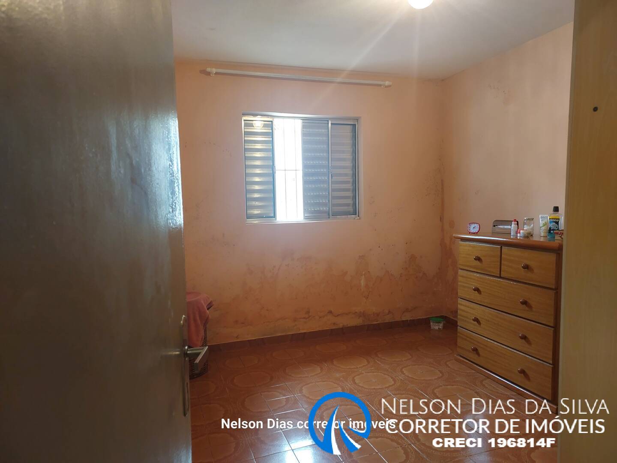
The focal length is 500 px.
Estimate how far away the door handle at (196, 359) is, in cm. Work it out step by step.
Edges: (185, 315), (187, 416)
Real span ≈ 21.3 cm
Apparent span = √((187 − 185)² + (416 − 315)²) = 101 px
Depth = focal length × real span ÷ apparent span = 500 × 21.3 ÷ 101 = 105.4 cm
